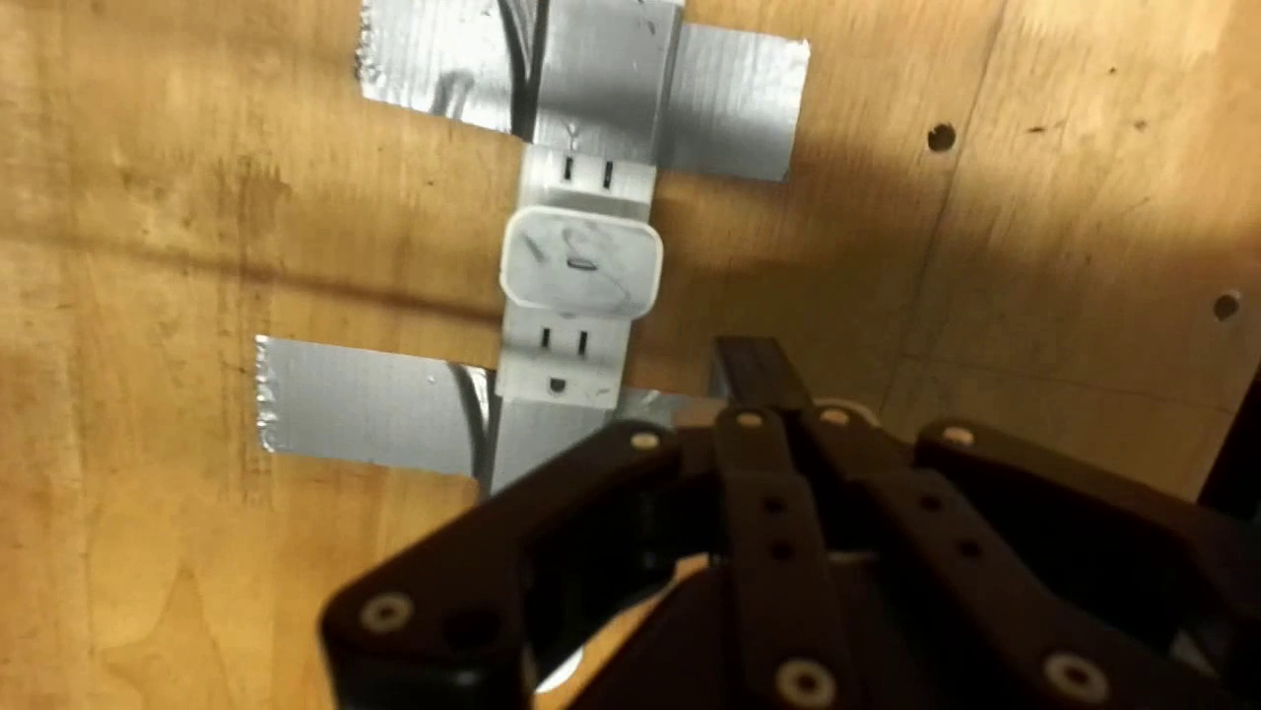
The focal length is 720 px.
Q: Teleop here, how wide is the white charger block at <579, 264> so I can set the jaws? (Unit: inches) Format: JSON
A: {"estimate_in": 1.1}
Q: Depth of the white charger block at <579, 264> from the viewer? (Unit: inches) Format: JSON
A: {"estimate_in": 7.7}
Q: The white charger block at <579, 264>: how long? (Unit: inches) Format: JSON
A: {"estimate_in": 1.7}
